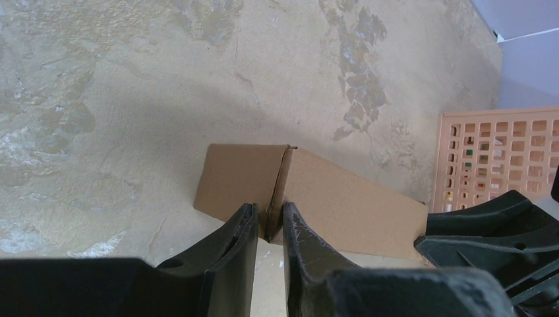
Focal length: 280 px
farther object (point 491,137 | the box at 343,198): point 491,137
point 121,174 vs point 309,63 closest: point 121,174
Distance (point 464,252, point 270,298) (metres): 0.18
